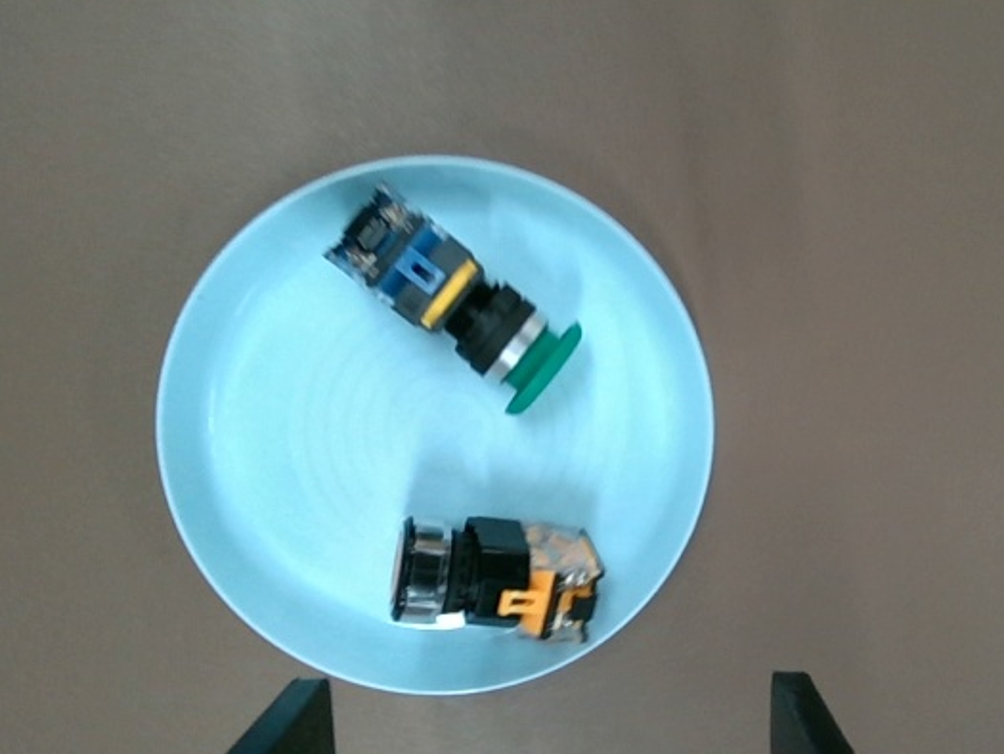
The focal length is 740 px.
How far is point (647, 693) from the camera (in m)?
0.294
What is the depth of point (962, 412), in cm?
29.4
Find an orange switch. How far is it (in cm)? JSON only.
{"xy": [498, 580], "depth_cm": 24.1}
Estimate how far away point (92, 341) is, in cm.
24.9
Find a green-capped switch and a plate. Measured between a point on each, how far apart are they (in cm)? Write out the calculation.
Green-capped switch: pixel (454, 303), depth: about 22.4 cm
Plate: pixel (272, 421), depth: about 25.8 cm
Offset in the image plane: about 7.9 cm
Depth offset = 25.8 - 22.4 = 3.4 cm
Distance = sqrt(offset in the image plane^2 + depth offset^2) = sqrt(7.9^2 + 3.4^2) = 8.6 cm
